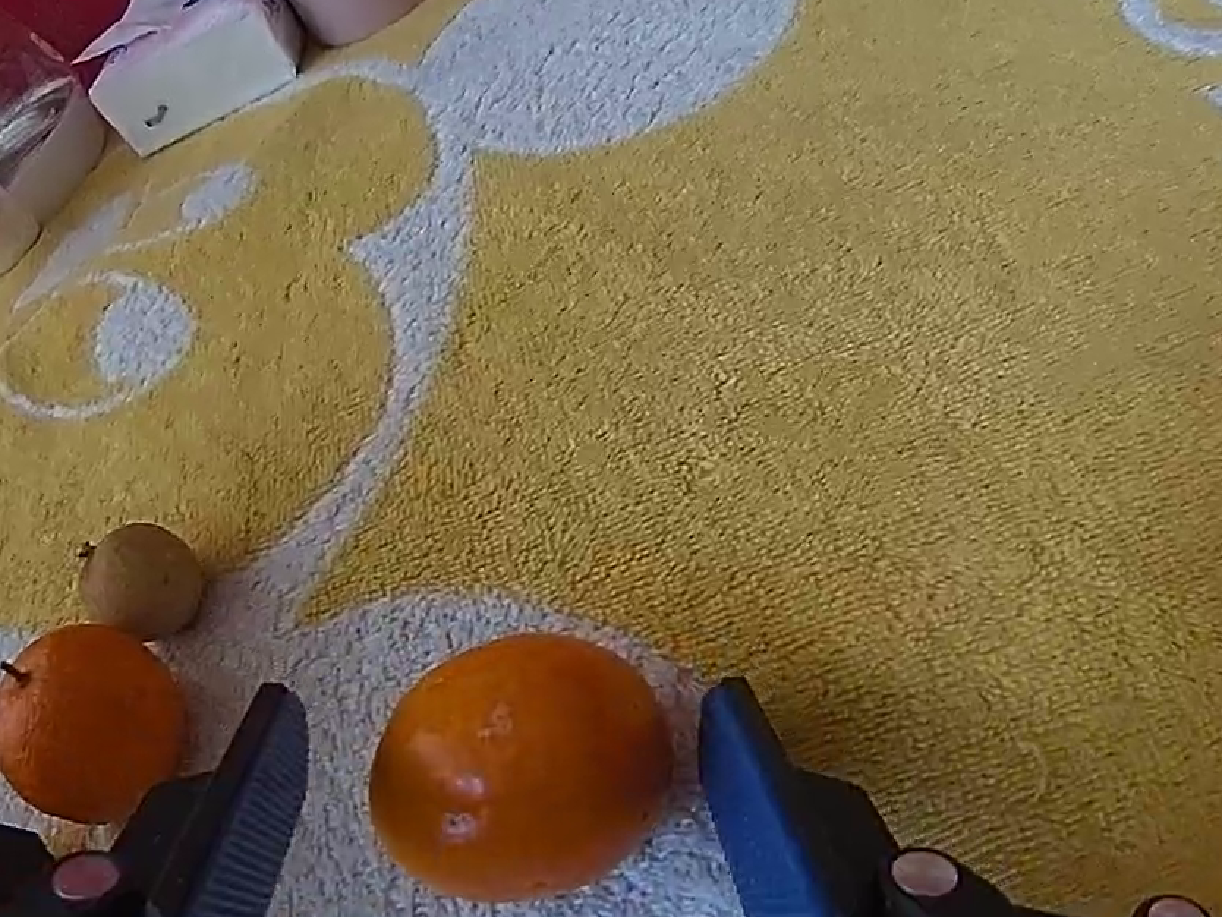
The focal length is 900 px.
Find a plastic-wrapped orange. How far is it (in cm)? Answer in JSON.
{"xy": [519, 775], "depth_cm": 10.7}
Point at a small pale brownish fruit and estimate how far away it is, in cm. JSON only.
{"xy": [144, 585], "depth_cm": 17.4}
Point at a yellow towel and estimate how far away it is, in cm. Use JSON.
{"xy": [1007, 293], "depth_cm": 14.7}
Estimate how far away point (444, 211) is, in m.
0.240
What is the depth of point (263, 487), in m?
0.202
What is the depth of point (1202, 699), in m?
0.093
